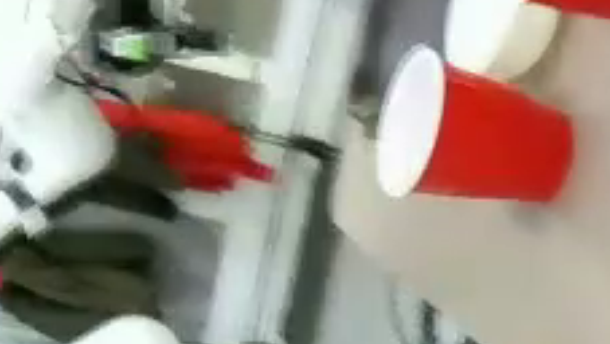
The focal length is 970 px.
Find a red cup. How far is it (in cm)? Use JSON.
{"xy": [460, 135], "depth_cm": 58.7}
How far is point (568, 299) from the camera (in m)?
0.616
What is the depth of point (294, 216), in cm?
457.7
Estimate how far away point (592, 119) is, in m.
0.621
